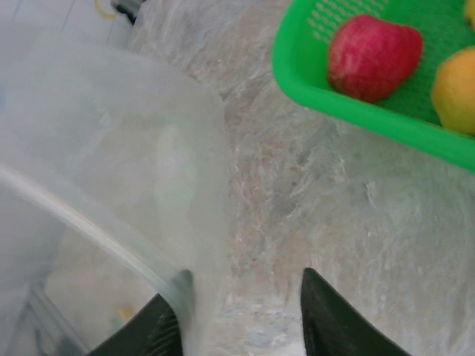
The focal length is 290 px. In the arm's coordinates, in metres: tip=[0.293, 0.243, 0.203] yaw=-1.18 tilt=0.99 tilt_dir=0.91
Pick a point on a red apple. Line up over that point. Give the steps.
Red apple: pixel (375, 56)
Going straight down, the gripper lands at: (387, 284)
Error right in the image ≈ 0.034 m (as if seen from straight overhead; perspective puts the point's pixel left of the landing spot)
Error up in the image ≈ 0.166 m
Image right, in the arm's axes = (cos(yaw), sin(yaw)) = (cos(-1.18), sin(-1.18)) = (0.381, -0.925)
Image up, in the arm's axes = (-sin(yaw), cos(yaw)) = (0.925, 0.381)
Move = error right × image right + error up × image up = 0.034 × (0.381, -0.925) + 0.166 × (0.925, 0.381) = (0.167, 0.032) m
Target = tip + move = (0.293, 0.243) + (0.167, 0.032) = (0.460, 0.275) m
Distance to move = √(0.167² + 0.032²) = 0.170 m
Lined up before the move (within 0.02 m)? 0.170 ≥ 0.02, so no
